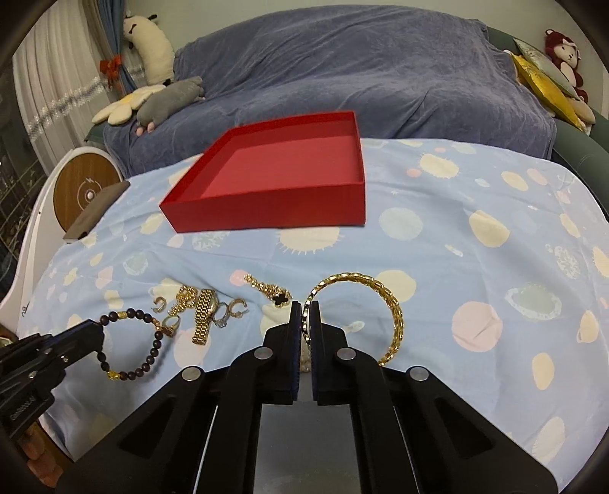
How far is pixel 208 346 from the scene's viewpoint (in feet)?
0.558

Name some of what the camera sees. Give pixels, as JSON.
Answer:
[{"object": "gold chain-link bracelet", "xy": [365, 304]}]

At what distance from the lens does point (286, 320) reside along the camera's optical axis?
0.178 metres

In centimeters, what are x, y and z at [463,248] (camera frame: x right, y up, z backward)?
(15.5, -0.2, -19.1)

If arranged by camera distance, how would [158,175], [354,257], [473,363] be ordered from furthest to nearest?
[158,175], [354,257], [473,363]

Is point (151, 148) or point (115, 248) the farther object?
point (151, 148)

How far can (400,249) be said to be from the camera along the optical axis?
0.206m

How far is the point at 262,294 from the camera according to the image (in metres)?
0.197

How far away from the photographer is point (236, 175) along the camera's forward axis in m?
0.354

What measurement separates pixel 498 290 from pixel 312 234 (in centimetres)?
19.2

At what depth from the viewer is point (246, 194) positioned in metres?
0.220

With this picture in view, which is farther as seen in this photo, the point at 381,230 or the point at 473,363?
the point at 381,230

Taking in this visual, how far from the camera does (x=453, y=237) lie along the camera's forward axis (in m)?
0.202

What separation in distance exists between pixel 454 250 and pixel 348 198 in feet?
0.378

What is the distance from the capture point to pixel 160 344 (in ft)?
0.551

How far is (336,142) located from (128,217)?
1.314 ft

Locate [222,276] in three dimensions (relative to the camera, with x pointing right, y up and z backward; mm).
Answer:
(-78, -29, -213)

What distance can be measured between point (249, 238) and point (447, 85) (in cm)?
98.5
